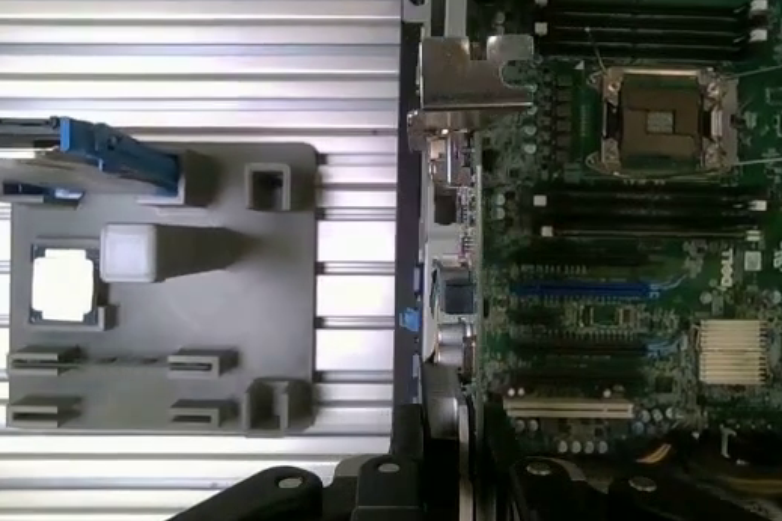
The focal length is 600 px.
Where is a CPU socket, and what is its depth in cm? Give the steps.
Pixel: (666, 121)
Edges: (603, 120), (731, 120)
Size in pixels = 731 - 603 = 128 px
Real size: about 8.5 cm
Distance = focal length * real size / size in pixels = 600 * 8.5 / 128 = 39.8 cm
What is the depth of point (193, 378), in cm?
40.4
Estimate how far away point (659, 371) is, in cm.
40.8
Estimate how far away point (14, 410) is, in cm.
39.8
